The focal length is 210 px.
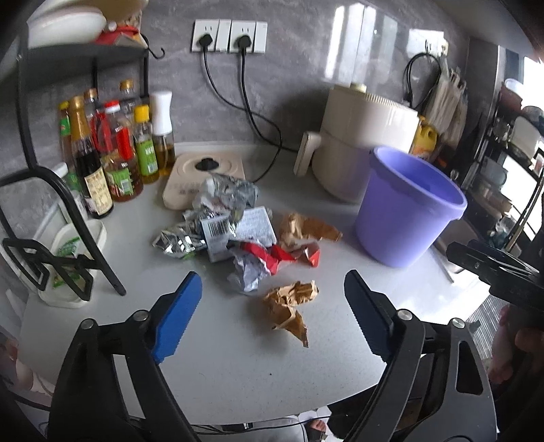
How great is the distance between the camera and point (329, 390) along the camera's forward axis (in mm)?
174

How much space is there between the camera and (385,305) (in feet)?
0.246

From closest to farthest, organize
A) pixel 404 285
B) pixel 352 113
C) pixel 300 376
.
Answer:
pixel 300 376
pixel 404 285
pixel 352 113

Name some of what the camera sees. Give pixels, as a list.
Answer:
- brown paper wad (289,306)

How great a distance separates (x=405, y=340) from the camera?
0.053 meters

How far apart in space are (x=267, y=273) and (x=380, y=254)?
0.678 feet

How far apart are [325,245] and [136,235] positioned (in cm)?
33.8

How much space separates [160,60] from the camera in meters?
0.342

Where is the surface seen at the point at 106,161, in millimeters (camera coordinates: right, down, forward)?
(-328, -113, 309)

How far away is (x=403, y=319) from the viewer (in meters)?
0.064

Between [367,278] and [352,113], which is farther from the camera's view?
[352,113]

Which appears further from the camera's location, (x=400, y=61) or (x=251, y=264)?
(x=400, y=61)

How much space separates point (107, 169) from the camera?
318mm

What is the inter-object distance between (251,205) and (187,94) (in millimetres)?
348

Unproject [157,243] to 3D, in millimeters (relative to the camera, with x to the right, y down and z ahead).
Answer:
(-184, 41, 301)

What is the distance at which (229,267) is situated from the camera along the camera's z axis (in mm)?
299

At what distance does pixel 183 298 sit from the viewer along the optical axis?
3.45 inches

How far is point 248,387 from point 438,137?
0.930 metres
